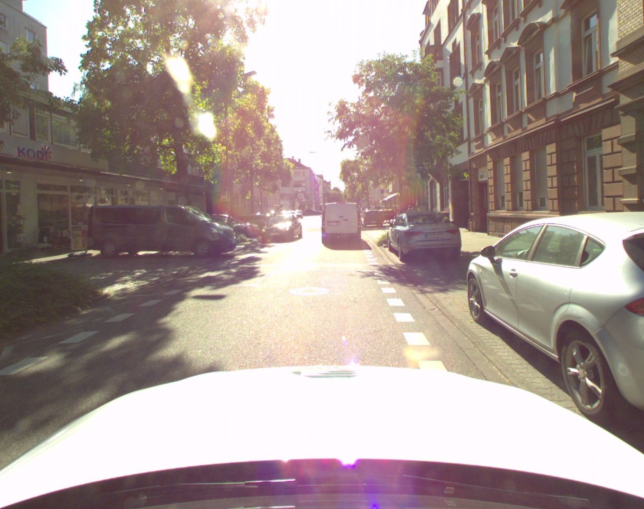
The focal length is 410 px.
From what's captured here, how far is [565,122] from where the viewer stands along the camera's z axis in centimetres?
1286

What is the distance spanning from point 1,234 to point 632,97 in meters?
22.1

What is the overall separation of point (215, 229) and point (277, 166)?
18955mm

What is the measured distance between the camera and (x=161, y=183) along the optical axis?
26.3 meters

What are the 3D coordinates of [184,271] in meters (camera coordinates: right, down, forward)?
(-3.93, 0.43, 11.66)

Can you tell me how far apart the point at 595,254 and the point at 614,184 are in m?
9.72

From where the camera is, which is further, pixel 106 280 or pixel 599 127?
pixel 599 127

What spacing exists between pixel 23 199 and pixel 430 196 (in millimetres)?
27502

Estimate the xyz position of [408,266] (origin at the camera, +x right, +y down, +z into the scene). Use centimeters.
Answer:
(233, 27, 1116)

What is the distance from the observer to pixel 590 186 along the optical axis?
12.2 metres

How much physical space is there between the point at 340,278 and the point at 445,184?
75.4 feet

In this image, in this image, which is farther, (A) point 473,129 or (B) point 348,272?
(A) point 473,129

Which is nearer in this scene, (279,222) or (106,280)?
(106,280)

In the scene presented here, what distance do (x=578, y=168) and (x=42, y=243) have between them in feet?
69.0

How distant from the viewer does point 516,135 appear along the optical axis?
51.8ft

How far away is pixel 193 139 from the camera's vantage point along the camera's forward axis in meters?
22.4

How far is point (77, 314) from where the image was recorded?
6.88 meters

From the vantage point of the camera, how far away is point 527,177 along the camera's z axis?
15403 mm

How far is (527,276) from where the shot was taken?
3890 millimetres

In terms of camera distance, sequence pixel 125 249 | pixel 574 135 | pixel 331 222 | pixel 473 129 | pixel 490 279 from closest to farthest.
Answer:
pixel 490 279 → pixel 574 135 → pixel 125 249 → pixel 331 222 → pixel 473 129

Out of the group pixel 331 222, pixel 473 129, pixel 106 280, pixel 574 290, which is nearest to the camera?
pixel 574 290

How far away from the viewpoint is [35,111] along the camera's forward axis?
7808mm

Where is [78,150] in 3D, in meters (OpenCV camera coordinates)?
(-13.05, -5.50, 21.20)
